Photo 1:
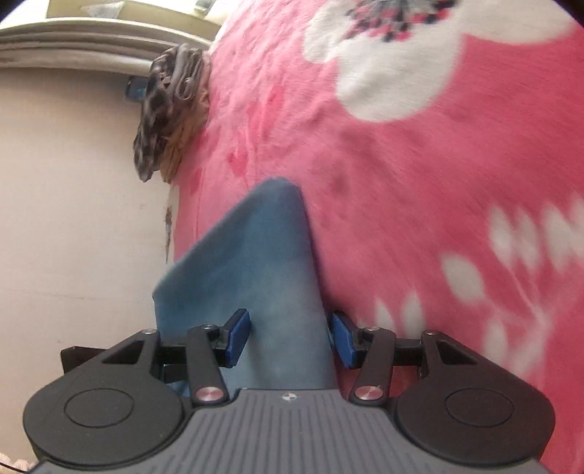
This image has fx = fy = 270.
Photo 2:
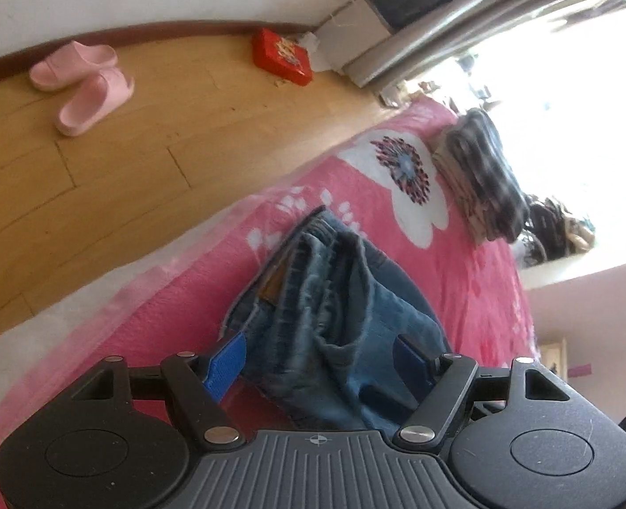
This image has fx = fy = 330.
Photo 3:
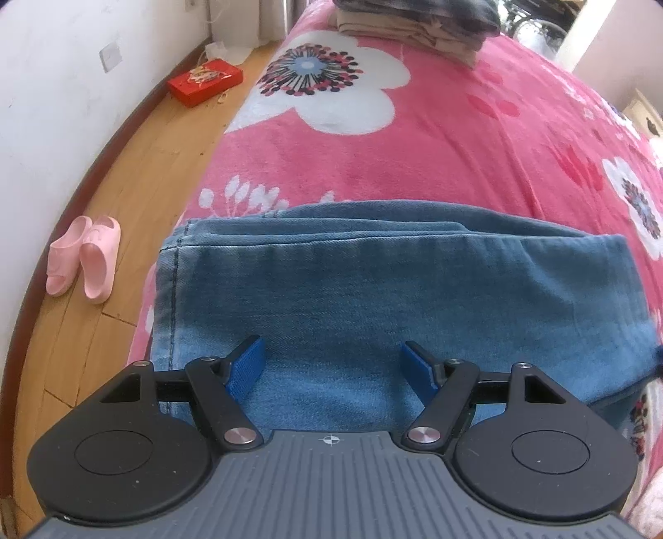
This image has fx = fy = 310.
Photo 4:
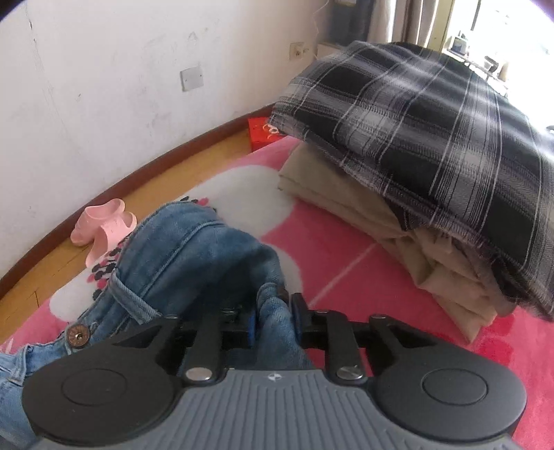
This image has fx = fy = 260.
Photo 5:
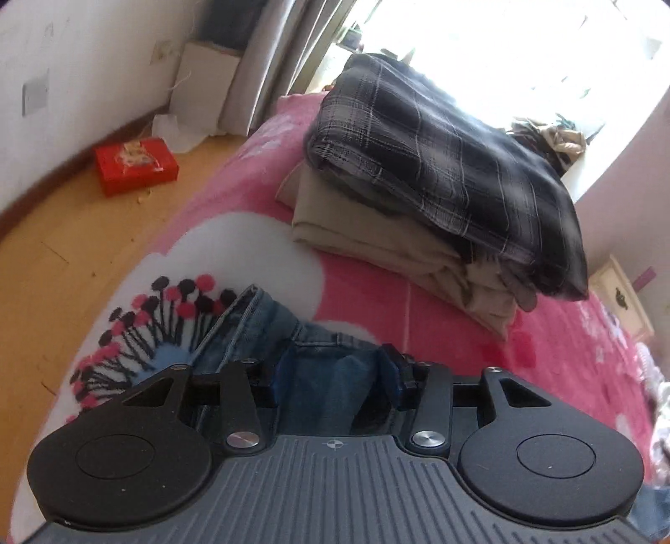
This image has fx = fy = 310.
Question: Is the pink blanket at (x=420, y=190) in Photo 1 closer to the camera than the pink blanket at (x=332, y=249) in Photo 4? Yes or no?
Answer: yes

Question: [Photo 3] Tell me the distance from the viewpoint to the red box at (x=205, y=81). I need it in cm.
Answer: roughly 91.3 cm

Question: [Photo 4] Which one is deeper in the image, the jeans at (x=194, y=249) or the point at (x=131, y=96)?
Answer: the point at (x=131, y=96)

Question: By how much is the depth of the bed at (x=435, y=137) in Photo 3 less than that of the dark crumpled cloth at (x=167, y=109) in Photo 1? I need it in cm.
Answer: 9.2 cm

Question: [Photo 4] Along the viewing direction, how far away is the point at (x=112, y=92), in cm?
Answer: roughly 59.4 cm

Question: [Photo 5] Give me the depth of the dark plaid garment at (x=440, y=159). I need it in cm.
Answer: roughly 16.5 cm

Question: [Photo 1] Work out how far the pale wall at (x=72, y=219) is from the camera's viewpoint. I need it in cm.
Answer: roughly 89.4 cm

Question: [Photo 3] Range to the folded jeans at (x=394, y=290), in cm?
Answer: roughly 17.4 cm

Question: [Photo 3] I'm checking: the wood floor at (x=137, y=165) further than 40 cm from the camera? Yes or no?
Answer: yes

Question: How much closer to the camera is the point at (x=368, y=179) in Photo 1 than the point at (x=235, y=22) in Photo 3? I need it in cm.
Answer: 85.5 cm

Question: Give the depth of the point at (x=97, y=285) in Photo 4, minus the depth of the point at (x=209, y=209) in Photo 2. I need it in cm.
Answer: -63.4 cm

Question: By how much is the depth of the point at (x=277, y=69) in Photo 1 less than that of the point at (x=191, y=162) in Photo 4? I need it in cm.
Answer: 68.3 cm

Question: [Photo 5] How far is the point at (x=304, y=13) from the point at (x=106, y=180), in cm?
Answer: roughly 82.9 cm

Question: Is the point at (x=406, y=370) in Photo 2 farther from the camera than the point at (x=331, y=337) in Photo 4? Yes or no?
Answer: yes

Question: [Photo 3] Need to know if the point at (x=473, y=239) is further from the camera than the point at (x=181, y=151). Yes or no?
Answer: no

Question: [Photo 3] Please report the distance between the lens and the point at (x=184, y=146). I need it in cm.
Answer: roughly 84.7 cm

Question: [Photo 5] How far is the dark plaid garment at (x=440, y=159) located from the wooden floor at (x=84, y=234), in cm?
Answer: roughly 78.3 cm

